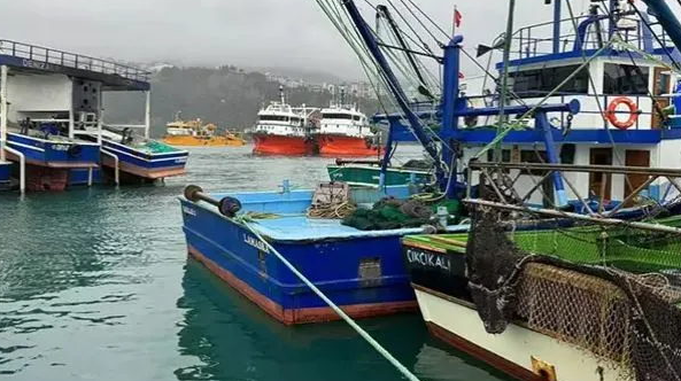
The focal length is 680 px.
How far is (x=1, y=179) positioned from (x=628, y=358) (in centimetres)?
3012

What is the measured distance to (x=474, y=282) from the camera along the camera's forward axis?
8071mm

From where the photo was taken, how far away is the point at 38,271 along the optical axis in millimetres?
14115

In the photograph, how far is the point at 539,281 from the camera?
729 centimetres

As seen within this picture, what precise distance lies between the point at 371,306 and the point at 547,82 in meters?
7.72

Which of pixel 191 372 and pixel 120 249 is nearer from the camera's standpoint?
pixel 191 372

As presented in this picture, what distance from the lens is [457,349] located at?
9177mm

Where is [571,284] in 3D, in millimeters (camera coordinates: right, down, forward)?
(2283, 926, 6851)

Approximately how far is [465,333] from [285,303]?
267 centimetres

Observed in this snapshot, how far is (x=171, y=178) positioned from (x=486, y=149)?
35.0 m

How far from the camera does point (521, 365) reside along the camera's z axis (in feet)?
26.0

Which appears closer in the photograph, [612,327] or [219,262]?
[612,327]

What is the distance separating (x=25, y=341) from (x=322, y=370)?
14.0ft

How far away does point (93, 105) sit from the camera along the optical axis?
3731 centimetres

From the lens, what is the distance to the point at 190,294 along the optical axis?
488 inches

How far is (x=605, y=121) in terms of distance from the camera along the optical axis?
11931 mm

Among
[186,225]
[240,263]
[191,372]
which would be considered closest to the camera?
[191,372]

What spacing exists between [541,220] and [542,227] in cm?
46

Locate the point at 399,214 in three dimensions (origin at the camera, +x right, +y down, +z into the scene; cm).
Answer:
(99, 40, 1157)

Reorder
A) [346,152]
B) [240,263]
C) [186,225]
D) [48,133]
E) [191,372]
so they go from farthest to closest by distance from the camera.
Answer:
[346,152] > [48,133] > [186,225] > [240,263] > [191,372]

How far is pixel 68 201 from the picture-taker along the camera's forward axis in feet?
91.2

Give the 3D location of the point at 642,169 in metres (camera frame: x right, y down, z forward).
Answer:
(2.89, -0.20, 6.63)
